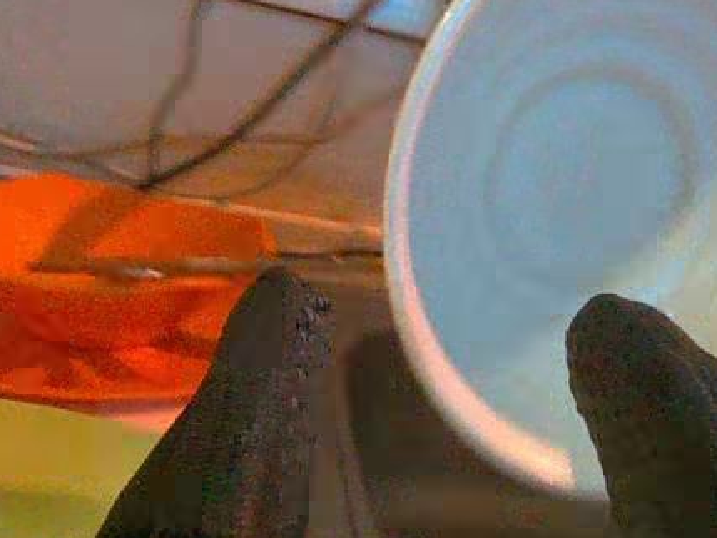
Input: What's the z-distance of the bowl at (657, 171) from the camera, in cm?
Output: ~16.4 cm
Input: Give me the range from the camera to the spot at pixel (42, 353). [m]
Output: ~0.350 m
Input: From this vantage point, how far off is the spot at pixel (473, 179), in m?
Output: ~0.153 m
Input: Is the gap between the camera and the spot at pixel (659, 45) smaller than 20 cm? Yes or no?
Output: yes
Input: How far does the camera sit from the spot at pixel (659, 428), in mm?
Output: ~75 mm
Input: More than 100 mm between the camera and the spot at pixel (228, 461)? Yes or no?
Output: no
